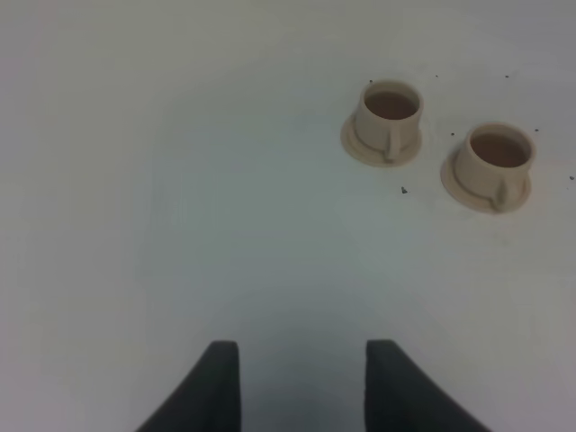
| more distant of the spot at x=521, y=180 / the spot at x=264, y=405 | The spot at x=521, y=180 |
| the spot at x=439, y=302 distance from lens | 15.7 inches |
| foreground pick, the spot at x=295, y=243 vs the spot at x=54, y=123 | The spot at x=295, y=243 |
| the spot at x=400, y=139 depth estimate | 17.9 inches |
